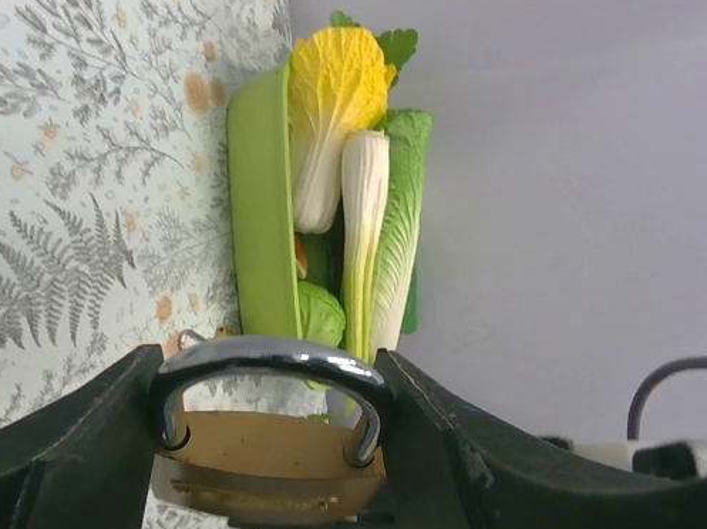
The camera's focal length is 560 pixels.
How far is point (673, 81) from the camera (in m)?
0.607
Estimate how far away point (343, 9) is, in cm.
73.8
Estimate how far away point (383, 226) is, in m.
0.597
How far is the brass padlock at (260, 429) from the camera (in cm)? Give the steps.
Physical size ≈ 5.3 cm
Edge pixels: (156, 421), (377, 440)
Apparent size = sqrt((377 - 156)^2 + (440 - 421)^2) = 222 px
Distance = focal length * physical size / apparent size = 560 * 5.3 / 222 = 13.4 cm
